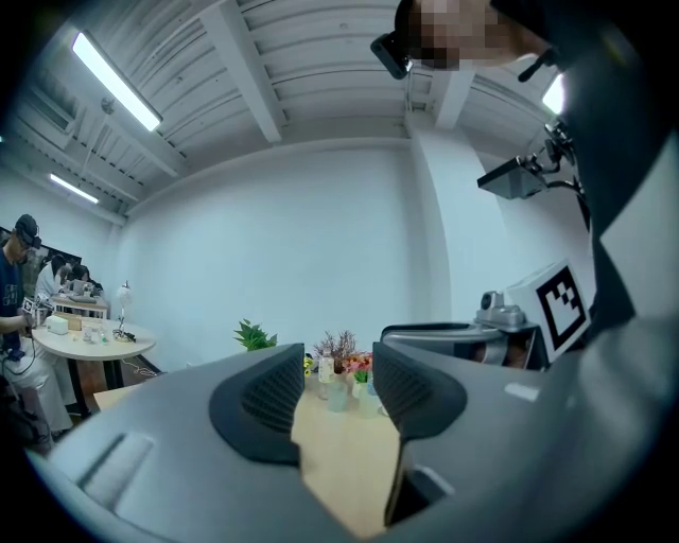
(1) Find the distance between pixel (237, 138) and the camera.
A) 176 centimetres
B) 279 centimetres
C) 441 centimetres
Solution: A
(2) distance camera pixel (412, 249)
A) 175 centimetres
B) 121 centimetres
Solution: B
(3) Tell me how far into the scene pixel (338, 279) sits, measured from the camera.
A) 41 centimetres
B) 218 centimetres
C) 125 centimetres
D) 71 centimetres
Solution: C
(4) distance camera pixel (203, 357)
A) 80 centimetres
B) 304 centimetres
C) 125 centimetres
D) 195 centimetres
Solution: C
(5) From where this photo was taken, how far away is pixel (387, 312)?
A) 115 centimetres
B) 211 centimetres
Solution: A
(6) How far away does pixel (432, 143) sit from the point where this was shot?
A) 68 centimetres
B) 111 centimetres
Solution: B
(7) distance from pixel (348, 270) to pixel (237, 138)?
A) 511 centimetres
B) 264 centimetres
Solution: B
